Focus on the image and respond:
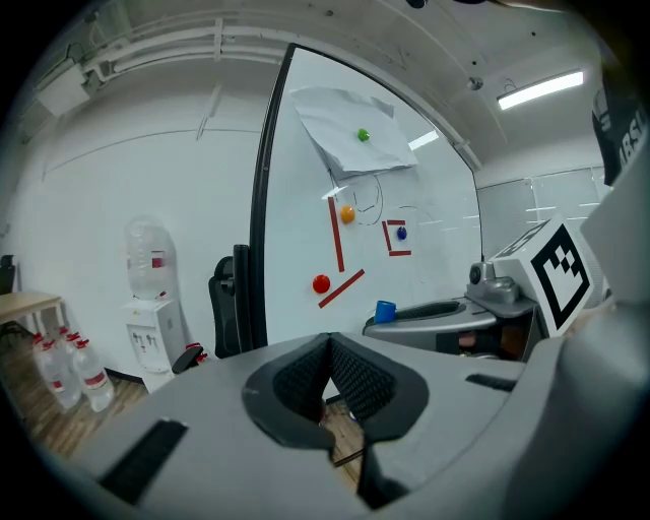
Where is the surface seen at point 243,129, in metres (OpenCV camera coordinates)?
(-0.691, -1.078, 0.954)

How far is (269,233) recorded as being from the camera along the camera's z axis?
0.209 metres

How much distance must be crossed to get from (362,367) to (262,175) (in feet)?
0.810

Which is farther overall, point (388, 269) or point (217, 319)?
point (217, 319)

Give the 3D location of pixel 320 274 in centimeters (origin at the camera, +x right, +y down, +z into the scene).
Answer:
(-1.0, 2.6, 24.3)

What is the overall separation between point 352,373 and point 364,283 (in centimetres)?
21.7

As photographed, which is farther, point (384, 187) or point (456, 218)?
point (456, 218)

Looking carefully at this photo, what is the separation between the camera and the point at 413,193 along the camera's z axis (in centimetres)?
35.5

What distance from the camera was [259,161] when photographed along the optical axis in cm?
19.4

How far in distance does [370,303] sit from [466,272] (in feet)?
2.032

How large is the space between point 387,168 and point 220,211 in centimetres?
108.0

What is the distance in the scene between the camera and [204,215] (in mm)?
877

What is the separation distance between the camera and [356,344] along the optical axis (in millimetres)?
90

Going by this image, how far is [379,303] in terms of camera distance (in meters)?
0.134

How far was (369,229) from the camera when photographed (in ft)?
0.939

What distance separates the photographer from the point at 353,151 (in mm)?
263

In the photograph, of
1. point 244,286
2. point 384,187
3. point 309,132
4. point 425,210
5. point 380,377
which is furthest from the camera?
point 425,210
